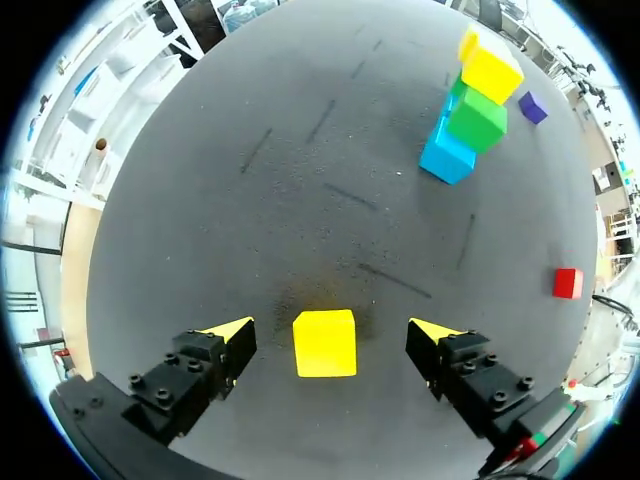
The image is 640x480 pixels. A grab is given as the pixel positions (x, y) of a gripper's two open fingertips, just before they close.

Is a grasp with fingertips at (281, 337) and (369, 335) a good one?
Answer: Yes

